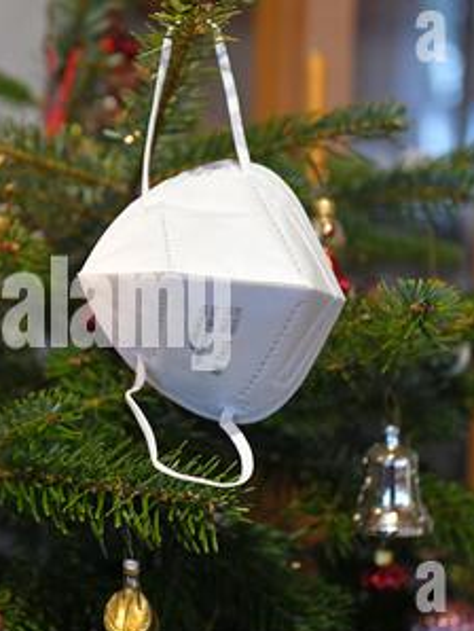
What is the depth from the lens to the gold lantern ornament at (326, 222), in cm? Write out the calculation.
Edge pixels: (320, 196), (334, 248)
True span across the view ≈ 3.0 cm
Apparent span = √((334 − 320)² + (248 − 196)²) = 54 px
Focal length ≈ 1180 px
Distance = focal length × true span / apparent span = 1180 × 3.0 / 54 = 65.6 cm
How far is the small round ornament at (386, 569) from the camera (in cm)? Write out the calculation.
Edge pixels: (363, 578), (410, 578)
True span across the view ≈ 2.8 cm
Apparent span = 410 − 363 = 47 px
Distance = focal length × true span / apparent span = 1180 × 2.8 / 47 = 70.3 cm
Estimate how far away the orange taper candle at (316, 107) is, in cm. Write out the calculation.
Edge pixels: (316, 48), (316, 183)
True span across the view ≈ 11.1 cm
Apparent span = 183 − 48 = 135 px
Distance = focal length × true span / apparent span = 1180 × 11.1 / 135 = 97.0 cm
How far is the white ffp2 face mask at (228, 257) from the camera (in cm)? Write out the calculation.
Edge pixels: (214, 27), (236, 486)
True span across the view ≈ 20.1 cm
Apparent span = √((236 − 214)² + (486 − 27)²) = 460 px
Distance = focal length × true span / apparent span = 1180 × 20.1 / 460 = 51.6 cm
